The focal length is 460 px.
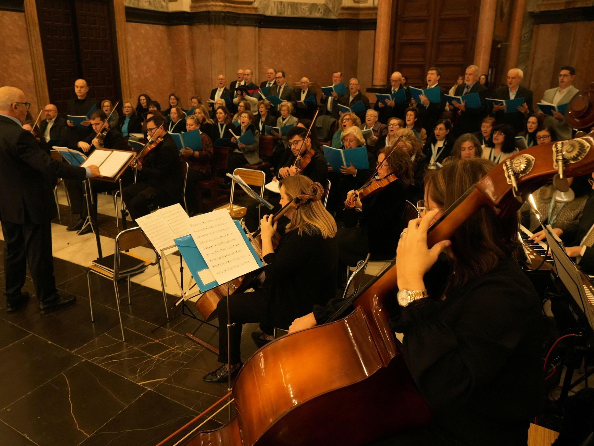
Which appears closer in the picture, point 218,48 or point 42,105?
point 42,105

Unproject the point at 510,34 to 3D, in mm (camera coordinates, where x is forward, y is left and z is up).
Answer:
(8902, -4051, 3573)

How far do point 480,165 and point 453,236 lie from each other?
23 centimetres

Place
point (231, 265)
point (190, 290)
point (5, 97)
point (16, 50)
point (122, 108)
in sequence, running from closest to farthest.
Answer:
1. point (231, 265)
2. point (5, 97)
3. point (190, 290)
4. point (16, 50)
5. point (122, 108)

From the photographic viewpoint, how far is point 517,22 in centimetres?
877

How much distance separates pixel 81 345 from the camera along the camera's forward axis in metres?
3.29

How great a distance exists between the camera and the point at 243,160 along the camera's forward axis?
21.8ft

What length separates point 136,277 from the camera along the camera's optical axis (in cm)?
438

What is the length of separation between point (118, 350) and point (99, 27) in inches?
324

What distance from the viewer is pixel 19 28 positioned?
7856 millimetres

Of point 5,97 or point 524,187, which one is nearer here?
point 524,187

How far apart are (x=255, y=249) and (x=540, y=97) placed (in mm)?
8743

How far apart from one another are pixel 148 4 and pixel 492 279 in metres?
10.6

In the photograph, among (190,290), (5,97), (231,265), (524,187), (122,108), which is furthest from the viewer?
(122,108)

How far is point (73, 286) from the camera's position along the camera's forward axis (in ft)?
13.6

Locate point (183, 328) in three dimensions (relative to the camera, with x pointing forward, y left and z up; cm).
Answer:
(352, 87, -80)

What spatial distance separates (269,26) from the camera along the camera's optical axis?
1074 cm

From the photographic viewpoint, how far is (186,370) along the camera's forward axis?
3037mm

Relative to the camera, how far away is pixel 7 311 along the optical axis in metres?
3.70

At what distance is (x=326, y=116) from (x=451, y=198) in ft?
21.1

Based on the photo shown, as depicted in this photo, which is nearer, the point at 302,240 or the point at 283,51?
the point at 302,240

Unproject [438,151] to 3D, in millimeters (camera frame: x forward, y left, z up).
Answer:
(5432, -1645, 836)

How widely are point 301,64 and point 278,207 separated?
813 cm
